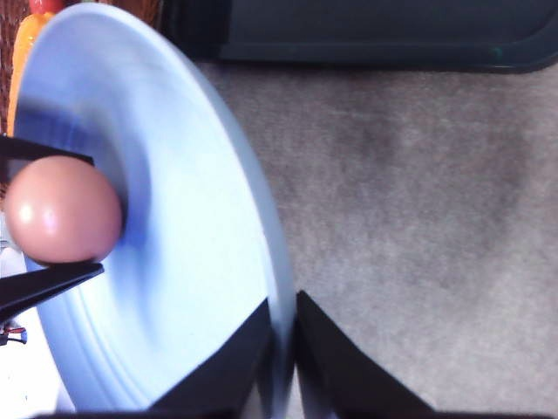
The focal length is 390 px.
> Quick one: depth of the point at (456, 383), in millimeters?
187 mm
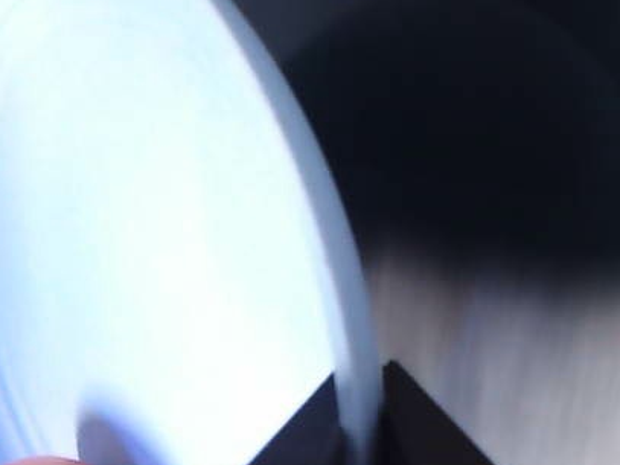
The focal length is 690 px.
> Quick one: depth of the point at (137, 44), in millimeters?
151 mm
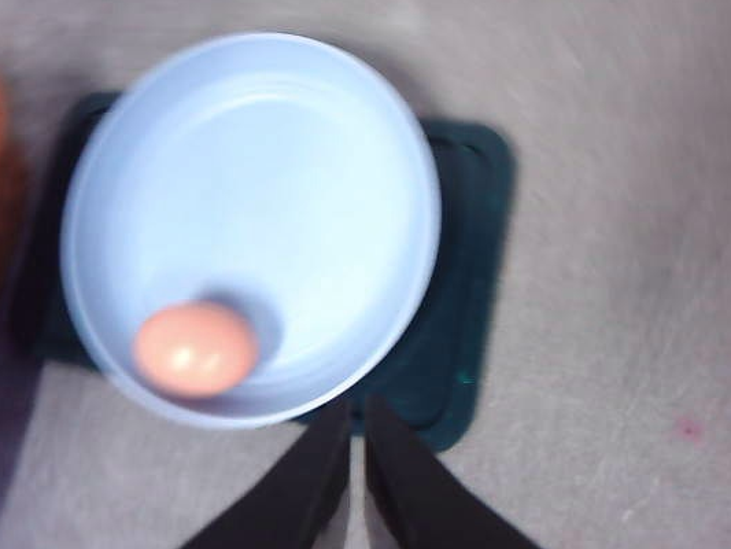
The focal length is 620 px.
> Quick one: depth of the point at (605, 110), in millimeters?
305 mm
